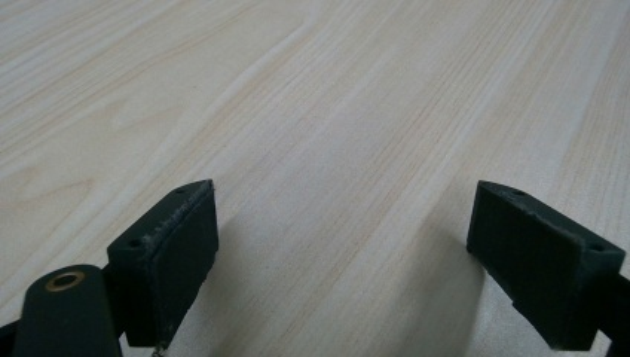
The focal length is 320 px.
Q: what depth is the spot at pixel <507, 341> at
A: 92 mm
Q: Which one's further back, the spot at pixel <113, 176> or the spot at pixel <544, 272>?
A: the spot at pixel <113, 176>
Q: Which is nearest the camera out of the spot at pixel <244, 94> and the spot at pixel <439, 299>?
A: the spot at pixel <439, 299>
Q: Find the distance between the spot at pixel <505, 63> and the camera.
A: 143 mm
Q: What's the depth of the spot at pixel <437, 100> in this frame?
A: 132 mm
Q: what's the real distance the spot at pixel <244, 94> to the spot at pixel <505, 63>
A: 116 mm
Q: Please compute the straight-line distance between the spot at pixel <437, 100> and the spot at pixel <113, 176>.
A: 128 mm
